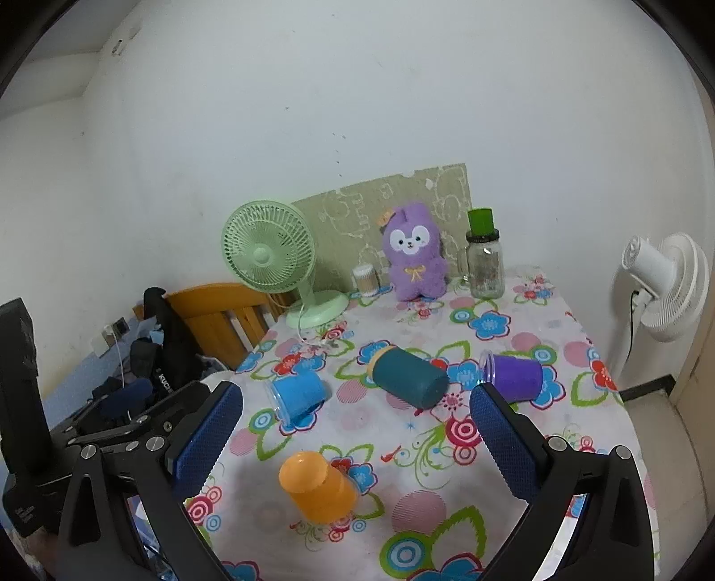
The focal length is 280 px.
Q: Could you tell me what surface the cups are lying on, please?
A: A table with a floral cover
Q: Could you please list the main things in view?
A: Cups, fans, a plush toy, a glass jar, a chair, a gripper
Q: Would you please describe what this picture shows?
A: A gripper's jaws reach toward several colourful cups, with a fan, a purple plush toy and a glass jar standing behind them.
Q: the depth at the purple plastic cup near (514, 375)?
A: Its depth is about 28.3 centimeters.
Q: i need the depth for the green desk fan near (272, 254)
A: Approximately 54.2 centimeters.
